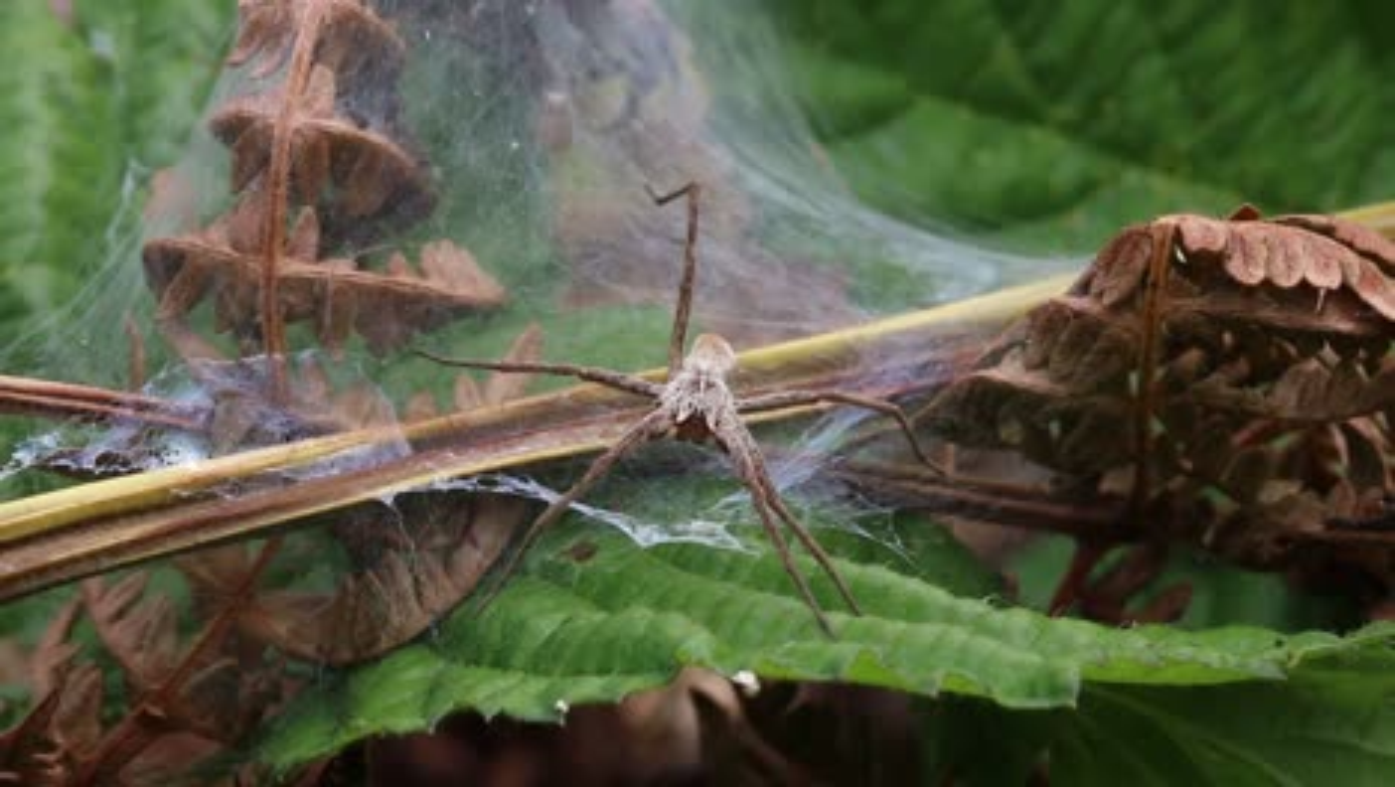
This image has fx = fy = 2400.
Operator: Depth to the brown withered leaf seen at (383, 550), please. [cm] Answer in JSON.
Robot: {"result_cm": 20.2}
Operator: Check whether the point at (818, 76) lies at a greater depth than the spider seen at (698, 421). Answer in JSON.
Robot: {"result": true}
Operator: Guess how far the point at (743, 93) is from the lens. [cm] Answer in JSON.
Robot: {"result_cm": 27.5}
